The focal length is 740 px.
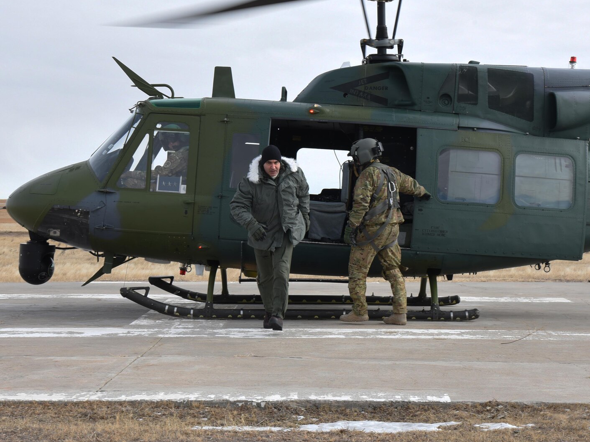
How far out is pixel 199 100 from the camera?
8903mm

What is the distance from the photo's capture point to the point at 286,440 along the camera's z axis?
149 inches

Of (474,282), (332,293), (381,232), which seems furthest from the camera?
(474,282)

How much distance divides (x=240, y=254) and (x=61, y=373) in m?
3.61

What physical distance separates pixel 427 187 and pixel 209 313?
293cm

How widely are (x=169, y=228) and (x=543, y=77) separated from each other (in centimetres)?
488

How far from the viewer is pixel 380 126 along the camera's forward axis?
8763 mm

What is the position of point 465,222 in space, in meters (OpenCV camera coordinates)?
(2.02, 0.02, 8.70)

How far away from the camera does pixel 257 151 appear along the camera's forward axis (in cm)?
872

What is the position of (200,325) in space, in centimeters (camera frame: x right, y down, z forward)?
(-104, 116, 814)

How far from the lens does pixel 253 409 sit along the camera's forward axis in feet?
14.5

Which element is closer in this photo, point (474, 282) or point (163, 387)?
point (163, 387)

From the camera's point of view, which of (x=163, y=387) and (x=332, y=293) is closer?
(x=163, y=387)

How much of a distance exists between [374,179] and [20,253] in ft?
14.4

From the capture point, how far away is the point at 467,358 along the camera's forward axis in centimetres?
605

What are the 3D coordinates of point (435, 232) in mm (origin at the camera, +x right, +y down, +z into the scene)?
(1665, 131, 8684)

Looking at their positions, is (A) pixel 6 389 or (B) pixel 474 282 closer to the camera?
(A) pixel 6 389

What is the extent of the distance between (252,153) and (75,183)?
7.09 feet

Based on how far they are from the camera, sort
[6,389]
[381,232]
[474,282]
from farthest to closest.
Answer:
[474,282], [381,232], [6,389]

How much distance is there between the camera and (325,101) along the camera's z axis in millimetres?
9136

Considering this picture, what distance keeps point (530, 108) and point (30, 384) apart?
660cm

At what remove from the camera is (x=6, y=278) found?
621 inches

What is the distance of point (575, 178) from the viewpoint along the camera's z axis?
345 inches
